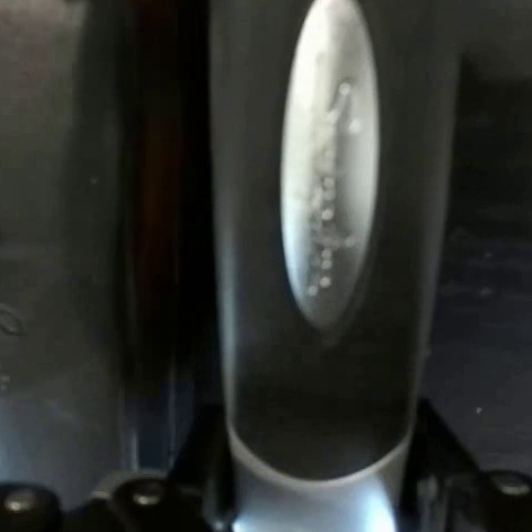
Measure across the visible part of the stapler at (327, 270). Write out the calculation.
Actual size: about 3.5 cm
Endpoints: (217, 270), (436, 270)
Size in pixels = 436 - 217 = 219 px
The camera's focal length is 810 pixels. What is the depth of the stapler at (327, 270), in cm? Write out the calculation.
Depth = focal length * actual size / size in pixels = 810 * 3.5 / 219 = 12.9 cm
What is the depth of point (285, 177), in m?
0.121
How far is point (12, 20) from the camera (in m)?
0.146
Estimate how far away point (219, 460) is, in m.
0.143
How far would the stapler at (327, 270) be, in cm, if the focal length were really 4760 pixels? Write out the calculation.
Depth = focal length * actual size / size in pixels = 4760 * 3.5 / 219 = 76.1 cm
